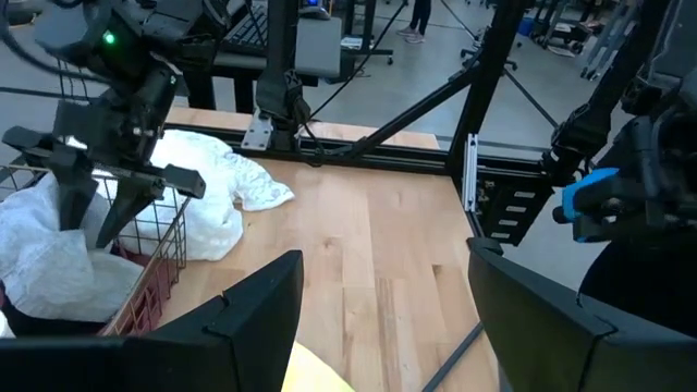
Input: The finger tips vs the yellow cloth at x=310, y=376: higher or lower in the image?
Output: The finger tips are higher in the image.
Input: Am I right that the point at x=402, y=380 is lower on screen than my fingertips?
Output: Yes.
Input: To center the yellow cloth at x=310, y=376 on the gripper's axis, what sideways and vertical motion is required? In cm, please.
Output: You'd move 5.3 centimetres left and 24.7 centimetres down.
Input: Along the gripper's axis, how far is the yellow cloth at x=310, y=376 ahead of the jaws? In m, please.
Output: Around 0.189 metres forward.
